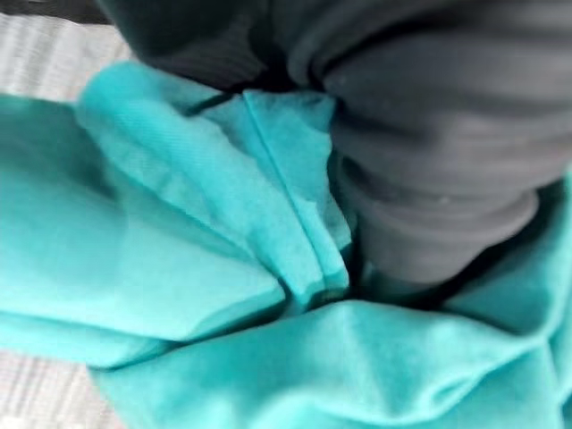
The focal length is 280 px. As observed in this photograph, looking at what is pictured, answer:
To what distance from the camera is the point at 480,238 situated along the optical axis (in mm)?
77

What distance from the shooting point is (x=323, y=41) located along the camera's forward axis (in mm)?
69

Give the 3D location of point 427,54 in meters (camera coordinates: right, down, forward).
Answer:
(0.029, -0.039, 0.061)

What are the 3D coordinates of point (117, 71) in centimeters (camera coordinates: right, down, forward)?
(-3.8, -3.5, 6.0)

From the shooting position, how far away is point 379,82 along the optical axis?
6.9 centimetres

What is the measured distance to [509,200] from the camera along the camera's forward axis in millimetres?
73

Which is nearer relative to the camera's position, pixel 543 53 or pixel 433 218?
pixel 543 53

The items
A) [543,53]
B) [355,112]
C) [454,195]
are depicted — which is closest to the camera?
[543,53]

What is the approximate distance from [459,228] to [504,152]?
2.2 centimetres

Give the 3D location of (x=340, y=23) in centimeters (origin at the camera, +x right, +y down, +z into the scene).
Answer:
(1.1, -4.9, 6.5)

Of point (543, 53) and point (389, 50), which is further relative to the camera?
point (389, 50)

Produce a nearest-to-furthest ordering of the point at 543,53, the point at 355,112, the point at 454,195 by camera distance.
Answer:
the point at 543,53 < the point at 355,112 < the point at 454,195

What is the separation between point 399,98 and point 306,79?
0.076 feet

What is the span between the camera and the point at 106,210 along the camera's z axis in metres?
0.051

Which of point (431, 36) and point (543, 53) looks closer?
point (543, 53)

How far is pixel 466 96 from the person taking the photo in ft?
0.200

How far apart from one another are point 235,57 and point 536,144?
2.30 inches

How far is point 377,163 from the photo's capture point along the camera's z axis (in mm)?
56

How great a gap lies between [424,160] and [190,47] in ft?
0.199

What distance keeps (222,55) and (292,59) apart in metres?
0.016

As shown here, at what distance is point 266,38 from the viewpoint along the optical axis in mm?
58

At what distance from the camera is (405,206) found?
0.246 ft
